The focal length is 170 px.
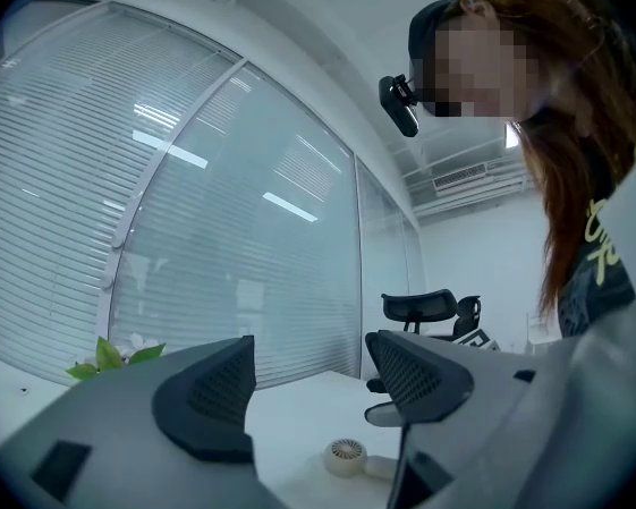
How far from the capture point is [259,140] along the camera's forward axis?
2.138 ft

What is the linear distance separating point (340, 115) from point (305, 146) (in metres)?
0.861

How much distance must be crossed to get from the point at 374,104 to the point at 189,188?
7.969ft

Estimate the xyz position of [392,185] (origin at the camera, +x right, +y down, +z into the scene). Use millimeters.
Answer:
(973, -890, 2017)

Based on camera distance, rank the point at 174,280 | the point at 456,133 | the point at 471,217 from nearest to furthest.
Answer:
the point at 174,280
the point at 456,133
the point at 471,217

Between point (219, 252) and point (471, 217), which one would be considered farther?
point (471, 217)

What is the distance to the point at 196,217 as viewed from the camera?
1.454 ft

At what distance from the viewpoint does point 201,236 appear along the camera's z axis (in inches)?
17.67

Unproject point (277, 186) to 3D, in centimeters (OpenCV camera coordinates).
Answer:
(-17.6, -29.4, 69.3)

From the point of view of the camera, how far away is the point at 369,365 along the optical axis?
934 mm

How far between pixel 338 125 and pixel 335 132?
166 mm

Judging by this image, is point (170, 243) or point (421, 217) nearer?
point (170, 243)

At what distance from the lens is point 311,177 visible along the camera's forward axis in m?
0.870

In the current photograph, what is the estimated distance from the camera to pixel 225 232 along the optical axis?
19.92 inches

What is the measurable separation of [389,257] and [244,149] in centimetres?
134.2

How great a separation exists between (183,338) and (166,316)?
0.075 m

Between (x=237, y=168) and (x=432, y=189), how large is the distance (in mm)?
3238

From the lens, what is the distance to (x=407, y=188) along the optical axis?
2.725 meters

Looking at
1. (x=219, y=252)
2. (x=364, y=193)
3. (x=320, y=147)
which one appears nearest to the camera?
(x=219, y=252)

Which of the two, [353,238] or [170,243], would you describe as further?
[353,238]

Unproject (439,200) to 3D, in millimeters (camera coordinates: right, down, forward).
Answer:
(1997, -875, 2397)

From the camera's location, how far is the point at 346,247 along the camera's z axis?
98.4cm

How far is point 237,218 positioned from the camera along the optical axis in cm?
54.5
